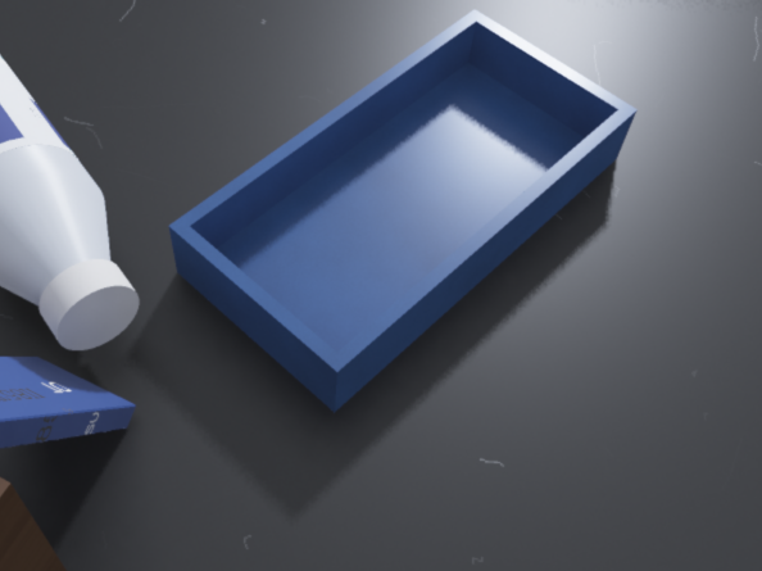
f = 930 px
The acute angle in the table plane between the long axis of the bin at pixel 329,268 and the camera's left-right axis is 47°.
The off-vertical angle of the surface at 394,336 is 0°.
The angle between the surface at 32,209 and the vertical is 66°.
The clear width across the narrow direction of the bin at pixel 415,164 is 2.9 inches.
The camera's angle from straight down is 35°.
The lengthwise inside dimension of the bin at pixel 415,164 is 6.3 inches.
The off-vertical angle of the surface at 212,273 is 1°.
